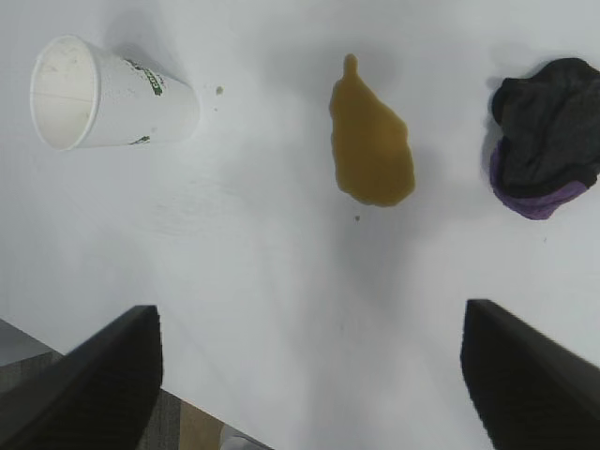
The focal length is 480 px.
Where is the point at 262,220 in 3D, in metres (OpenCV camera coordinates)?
(-0.035, 0.005, 0.405)

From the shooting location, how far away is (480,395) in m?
0.104

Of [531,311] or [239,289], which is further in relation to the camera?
[239,289]

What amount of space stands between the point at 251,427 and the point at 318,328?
111mm

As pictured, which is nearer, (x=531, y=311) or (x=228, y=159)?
(x=531, y=311)

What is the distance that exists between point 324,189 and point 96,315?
30.5 cm

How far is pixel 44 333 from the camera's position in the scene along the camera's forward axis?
566 mm

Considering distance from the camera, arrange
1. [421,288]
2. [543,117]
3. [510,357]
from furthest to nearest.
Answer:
1. [421,288]
2. [543,117]
3. [510,357]

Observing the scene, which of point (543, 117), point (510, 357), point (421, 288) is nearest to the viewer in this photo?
point (510, 357)

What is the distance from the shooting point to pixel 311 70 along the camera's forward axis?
0.376 m

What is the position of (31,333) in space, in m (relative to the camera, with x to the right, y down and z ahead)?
(-0.324, 0.142, 0.580)

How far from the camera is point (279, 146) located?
1.293ft

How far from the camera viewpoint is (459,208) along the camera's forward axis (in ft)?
1.048

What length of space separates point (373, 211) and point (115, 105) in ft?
0.642

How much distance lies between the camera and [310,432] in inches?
14.96

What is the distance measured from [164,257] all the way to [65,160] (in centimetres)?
18.7

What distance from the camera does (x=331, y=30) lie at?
1.200 ft

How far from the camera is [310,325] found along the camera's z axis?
38.0 cm

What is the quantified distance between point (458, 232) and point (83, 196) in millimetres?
401

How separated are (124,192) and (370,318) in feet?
0.946

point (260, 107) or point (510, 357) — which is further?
point (260, 107)

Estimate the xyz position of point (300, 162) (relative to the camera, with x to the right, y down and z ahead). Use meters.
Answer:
(-0.002, -0.042, 0.384)

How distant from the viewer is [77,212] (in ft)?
1.751
